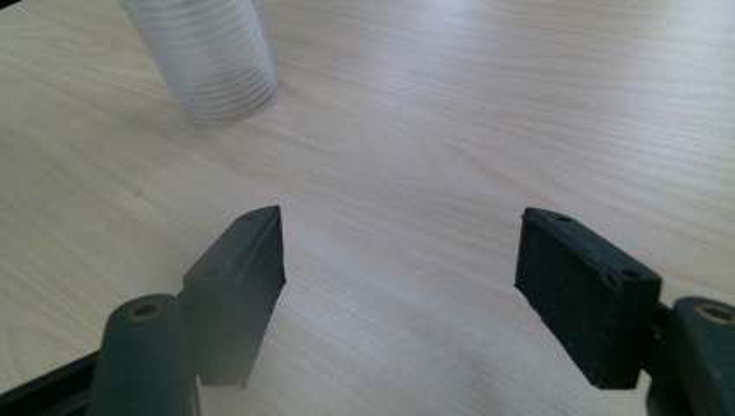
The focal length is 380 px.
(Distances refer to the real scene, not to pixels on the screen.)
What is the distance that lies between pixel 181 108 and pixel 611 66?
0.283 meters

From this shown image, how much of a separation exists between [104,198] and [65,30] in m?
0.272

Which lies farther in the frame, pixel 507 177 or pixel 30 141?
pixel 30 141

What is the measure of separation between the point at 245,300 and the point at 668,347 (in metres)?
0.076

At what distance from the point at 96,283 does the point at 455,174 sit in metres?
0.181

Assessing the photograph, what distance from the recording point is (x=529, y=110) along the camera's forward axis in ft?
0.712

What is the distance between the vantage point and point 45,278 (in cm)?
18.1

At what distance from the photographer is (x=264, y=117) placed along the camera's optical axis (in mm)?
241

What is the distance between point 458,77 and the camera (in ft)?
0.804

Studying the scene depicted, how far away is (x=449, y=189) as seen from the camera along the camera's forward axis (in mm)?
187

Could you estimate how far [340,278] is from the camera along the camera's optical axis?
16.3 cm

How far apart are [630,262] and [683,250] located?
0.379 ft

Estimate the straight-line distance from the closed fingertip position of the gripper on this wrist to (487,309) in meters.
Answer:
0.061

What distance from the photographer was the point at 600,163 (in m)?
0.186

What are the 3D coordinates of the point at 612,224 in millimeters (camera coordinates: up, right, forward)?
(-7, 109, 164)

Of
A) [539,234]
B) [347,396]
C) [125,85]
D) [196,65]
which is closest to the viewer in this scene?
[539,234]

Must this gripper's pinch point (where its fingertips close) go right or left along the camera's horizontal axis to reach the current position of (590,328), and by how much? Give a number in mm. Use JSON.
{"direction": "right", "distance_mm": 35}

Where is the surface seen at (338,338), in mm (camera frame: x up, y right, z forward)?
(-51, -11, 147)

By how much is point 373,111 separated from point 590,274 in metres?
0.180

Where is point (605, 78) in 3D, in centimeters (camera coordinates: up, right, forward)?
(7.9, 14.6, 22.7)

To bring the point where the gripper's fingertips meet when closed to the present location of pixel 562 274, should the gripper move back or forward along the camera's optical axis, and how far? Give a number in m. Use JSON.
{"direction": "back", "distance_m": 0.032}

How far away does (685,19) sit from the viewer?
0.841ft

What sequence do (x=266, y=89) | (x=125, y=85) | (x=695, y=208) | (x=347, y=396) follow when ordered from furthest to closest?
(x=125, y=85) → (x=266, y=89) → (x=695, y=208) → (x=347, y=396)

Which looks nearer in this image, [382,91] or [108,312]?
[108,312]

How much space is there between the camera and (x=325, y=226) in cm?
18.2

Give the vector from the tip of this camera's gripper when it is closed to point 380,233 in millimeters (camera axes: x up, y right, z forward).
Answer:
(-3, -2, 63)
